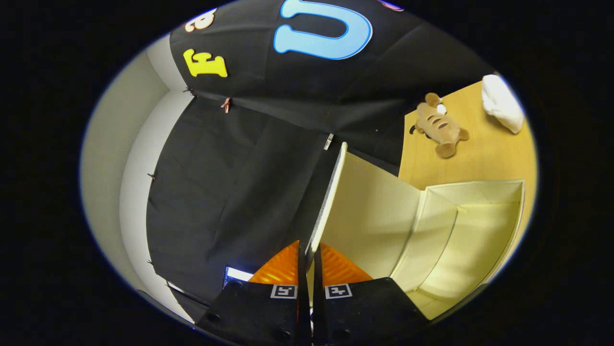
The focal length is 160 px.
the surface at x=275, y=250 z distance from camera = 811 millimeters.
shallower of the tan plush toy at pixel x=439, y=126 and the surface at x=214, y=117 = The tan plush toy at pixel x=439, y=126.
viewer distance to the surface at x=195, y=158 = 819 millimeters.
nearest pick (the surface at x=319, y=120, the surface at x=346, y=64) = The surface at x=346, y=64.
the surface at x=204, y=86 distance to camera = 734 millimeters.
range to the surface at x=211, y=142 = 846 millimeters.
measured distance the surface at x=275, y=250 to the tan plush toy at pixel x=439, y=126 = 993 millimeters.
